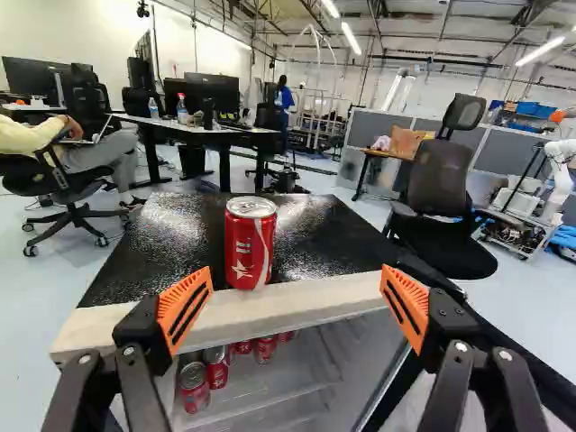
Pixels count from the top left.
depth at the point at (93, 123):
2.35 metres.
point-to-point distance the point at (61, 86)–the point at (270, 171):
2.52 metres.
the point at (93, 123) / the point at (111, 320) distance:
3.04 metres.
